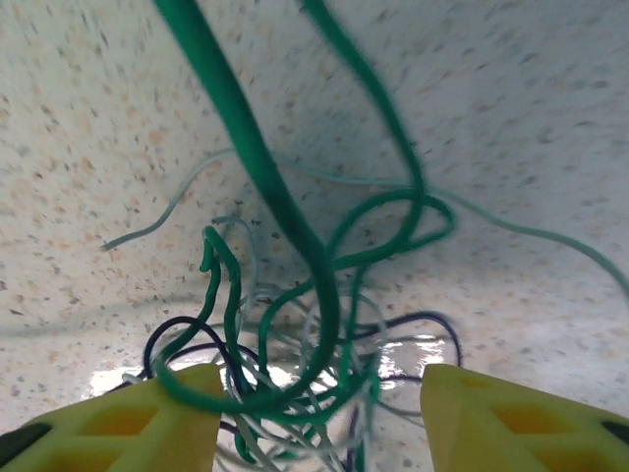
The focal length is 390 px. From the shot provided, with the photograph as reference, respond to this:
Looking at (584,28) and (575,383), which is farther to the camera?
(575,383)

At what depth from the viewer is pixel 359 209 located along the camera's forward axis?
123mm

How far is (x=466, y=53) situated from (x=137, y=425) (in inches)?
5.02

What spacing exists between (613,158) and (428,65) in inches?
2.60

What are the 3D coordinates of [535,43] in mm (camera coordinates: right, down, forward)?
(65, -59, 114)

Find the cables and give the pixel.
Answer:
[267,182]

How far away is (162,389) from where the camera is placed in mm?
76

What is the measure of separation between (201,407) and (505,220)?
0.104m

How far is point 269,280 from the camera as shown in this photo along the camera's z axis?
0.128 m

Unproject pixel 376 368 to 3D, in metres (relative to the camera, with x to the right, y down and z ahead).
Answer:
(0.021, 0.044, 0.133)

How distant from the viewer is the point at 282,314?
0.425 feet

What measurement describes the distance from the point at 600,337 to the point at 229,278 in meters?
0.128

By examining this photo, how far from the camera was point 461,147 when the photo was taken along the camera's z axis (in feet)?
0.391

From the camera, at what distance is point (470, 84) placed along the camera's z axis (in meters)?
0.116

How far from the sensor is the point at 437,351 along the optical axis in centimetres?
13.2

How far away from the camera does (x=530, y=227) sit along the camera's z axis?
124 mm
